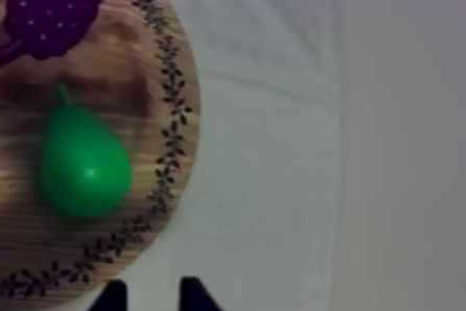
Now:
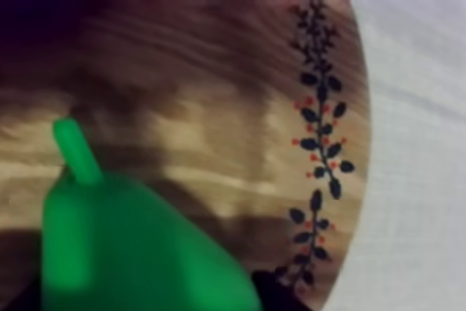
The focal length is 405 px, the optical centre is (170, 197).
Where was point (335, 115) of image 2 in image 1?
[179, 86]
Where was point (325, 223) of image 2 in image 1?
[180, 137]
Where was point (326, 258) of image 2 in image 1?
[183, 154]
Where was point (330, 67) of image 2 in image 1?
[175, 65]
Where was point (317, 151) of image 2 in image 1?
[171, 103]
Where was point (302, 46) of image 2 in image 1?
[161, 56]
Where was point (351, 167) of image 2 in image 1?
[190, 110]
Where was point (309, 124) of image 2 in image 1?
[166, 90]
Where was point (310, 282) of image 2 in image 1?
[176, 167]
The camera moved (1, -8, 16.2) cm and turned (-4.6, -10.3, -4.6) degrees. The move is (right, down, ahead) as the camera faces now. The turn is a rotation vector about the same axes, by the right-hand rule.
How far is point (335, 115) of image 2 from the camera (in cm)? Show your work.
In image 1: (179, 86)
Lens distortion: too large to triangulate
Depth by eye: about 13.8 cm
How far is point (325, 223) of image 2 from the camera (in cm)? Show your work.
In image 1: (180, 137)
Lens distortion: too large to triangulate
Depth by eye: about 14.5 cm
